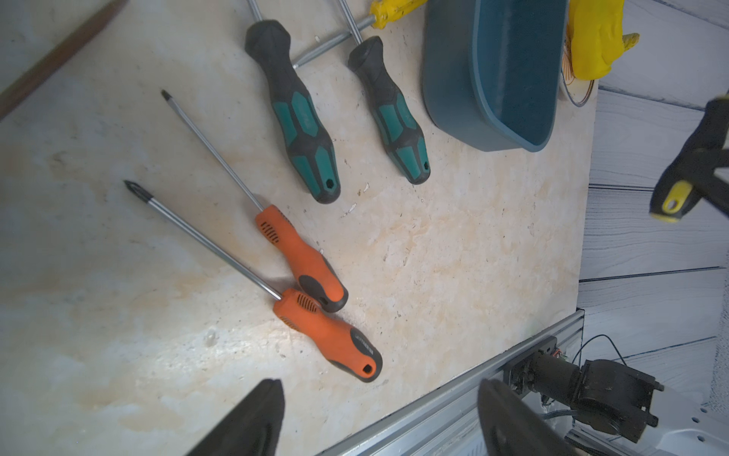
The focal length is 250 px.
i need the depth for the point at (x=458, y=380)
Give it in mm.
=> 330 millimetres or so.
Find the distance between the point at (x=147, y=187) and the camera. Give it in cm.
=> Approximately 13.3 centimetres.
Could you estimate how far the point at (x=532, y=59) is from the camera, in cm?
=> Depth: 29.8 centimetres.
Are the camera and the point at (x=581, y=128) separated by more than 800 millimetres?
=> Nope.
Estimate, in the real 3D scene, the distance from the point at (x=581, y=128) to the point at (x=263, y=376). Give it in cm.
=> Best guess: 69.4 centimetres.
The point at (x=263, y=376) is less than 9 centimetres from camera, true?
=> Nope.
